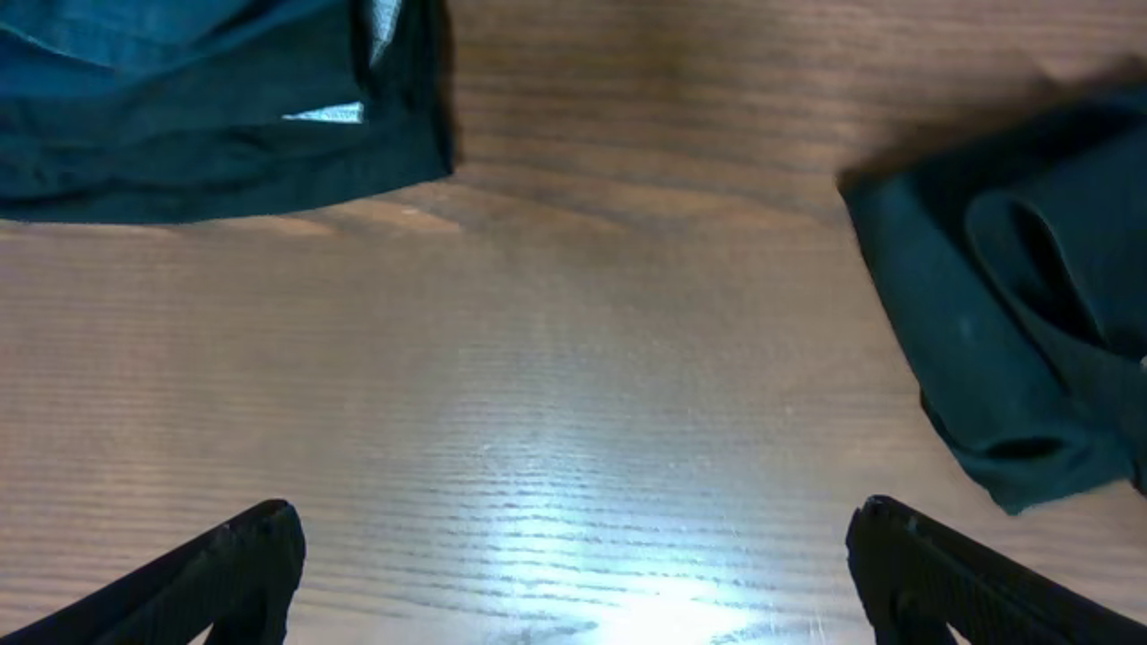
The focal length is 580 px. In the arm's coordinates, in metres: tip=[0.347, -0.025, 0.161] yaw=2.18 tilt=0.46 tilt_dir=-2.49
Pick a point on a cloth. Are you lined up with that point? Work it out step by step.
Cloth: at (1000, 232)
Spot straight below the gripper: (584, 399)
Offset right in the picture ≈ 0.167 m
Offset up in the picture ≈ 0.073 m
Picture right, in the arm's axes = (cos(yaw), sin(yaw)) = (cos(2.18), sin(2.18)) = (-0.572, 0.820)
Picture up, in the arm's axes = (-sin(yaw), cos(yaw)) = (-0.820, -0.572)
Move = offset right × picture right + offset up × picture up = 0.167 × (-0.572, 0.820) + 0.073 × (-0.820, -0.572) = (-0.155, 0.095) m
Goal = tip + move = (0.347, -0.025) + (-0.155, 0.095) = (0.192, 0.070) m
Length of the move = √((-0.155)² + 0.095²) = 0.182 m
Lined up (within 0.02 m)? 0.182 ≥ 0.02, so no
